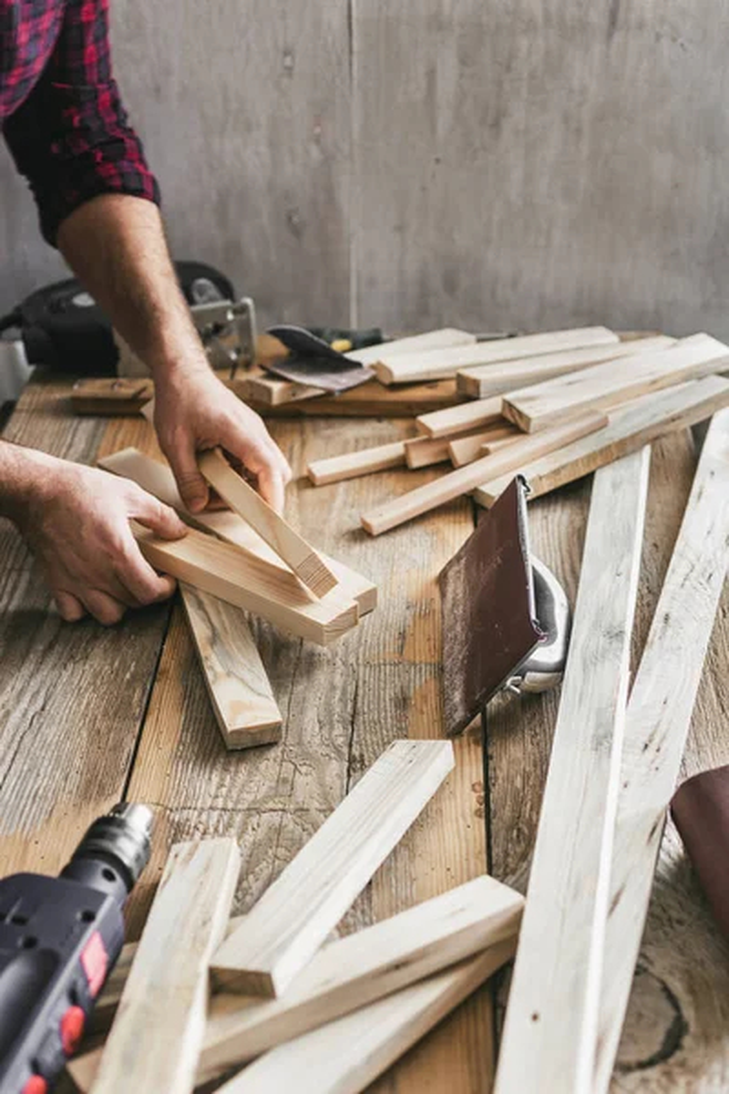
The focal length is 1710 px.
Q1. what is distance of the wooden plank located at 354,974 to the camera
Answer in m. Format: JSON
A1. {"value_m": 0.94}

Q2. How far into the scene is the sandpaper located at 487,609, counting from the camera (m)? Format: JSON
A2. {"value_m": 1.14}

Q3. farther from camera: point 660,551 or point 132,786? Format: JSON
A3. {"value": "point 660,551"}

Q4. What distance separates the wooden plank located at 354,974 from the sandpaper located at 487,609 (m)? Format: JSON
A4. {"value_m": 0.29}

